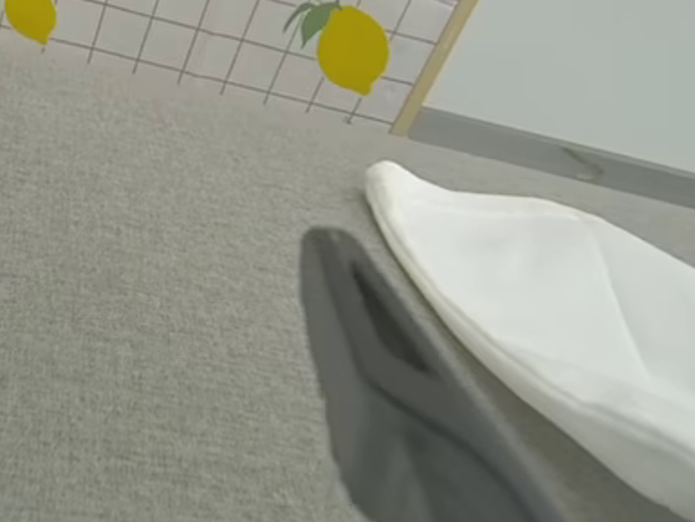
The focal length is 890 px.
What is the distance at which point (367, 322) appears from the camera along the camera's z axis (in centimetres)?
9.3

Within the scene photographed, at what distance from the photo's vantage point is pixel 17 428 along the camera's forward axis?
19.7 centimetres

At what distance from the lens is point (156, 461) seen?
0.21 meters

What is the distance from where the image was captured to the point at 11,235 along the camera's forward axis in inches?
9.71

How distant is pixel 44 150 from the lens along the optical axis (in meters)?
0.29

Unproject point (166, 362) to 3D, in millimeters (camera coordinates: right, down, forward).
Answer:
(-48, 27, 236)

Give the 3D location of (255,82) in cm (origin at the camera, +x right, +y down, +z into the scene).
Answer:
(-9.4, -18.9, 92.4)

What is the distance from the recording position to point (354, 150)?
0.40 metres

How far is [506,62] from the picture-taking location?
3.959 ft

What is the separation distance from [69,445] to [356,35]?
30.85 inches

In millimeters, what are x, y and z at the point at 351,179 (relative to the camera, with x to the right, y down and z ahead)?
(1, -34, 372)

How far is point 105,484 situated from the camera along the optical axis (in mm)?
198

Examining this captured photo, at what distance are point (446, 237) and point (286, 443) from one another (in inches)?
5.38

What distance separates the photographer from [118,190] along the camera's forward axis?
0.953 feet
